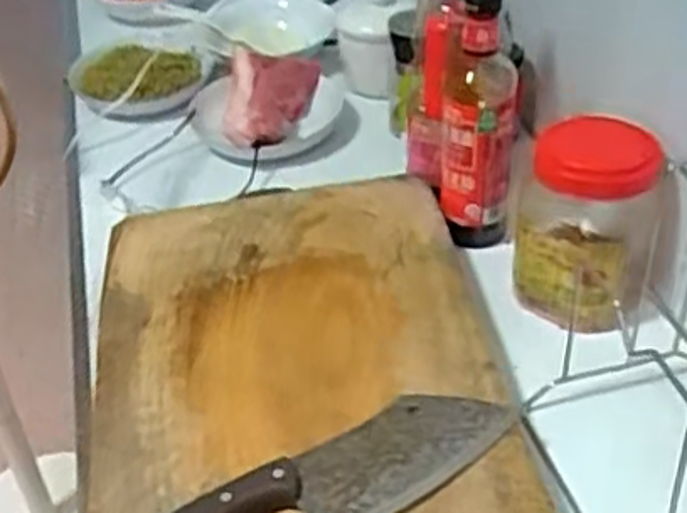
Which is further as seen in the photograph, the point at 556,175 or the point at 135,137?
the point at 135,137

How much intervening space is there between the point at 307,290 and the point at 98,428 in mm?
212

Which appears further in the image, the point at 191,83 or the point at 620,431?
the point at 191,83

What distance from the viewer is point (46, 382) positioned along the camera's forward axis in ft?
6.893

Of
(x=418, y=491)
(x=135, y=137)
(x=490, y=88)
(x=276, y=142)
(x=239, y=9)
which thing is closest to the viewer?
(x=418, y=491)

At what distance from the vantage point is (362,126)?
1124 millimetres

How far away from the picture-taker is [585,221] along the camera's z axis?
0.799 metres

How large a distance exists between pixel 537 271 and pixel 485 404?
0.503 ft

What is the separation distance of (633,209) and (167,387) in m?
0.388

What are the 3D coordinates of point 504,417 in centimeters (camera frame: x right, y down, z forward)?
(11.7, 11.8, 69.8)

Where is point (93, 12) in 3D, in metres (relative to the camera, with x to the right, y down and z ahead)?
(-0.353, -0.344, 1.355)

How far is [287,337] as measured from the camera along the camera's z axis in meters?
0.786

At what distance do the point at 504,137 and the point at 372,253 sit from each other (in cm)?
15.3

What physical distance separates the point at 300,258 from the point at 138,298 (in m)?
0.148

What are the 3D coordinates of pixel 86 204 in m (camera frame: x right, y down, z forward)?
(-0.271, -0.055, 1.004)

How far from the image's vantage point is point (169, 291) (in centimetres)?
82.7

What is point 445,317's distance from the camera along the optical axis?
2.557 ft

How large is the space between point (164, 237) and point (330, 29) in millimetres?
388

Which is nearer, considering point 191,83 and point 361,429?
point 361,429

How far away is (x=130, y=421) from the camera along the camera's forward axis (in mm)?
723

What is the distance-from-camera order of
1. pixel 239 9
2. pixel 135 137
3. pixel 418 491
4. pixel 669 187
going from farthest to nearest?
pixel 239 9 → pixel 135 137 → pixel 669 187 → pixel 418 491

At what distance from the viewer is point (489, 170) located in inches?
33.74

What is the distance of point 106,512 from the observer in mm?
649
